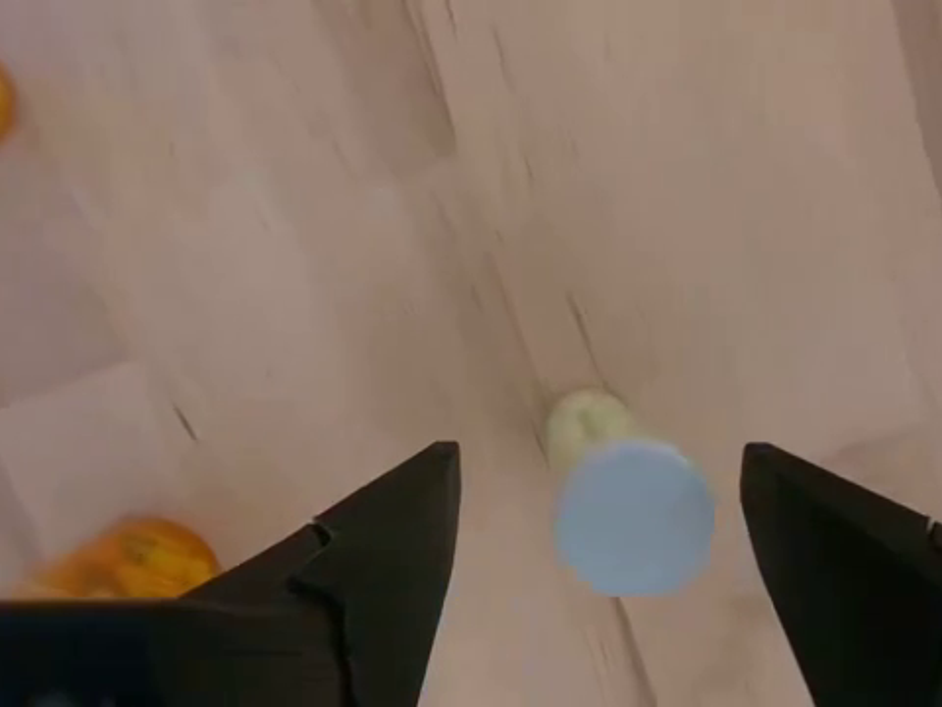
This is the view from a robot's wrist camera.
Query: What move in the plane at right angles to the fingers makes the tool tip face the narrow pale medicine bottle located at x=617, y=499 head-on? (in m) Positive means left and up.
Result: (0.000, -0.001)
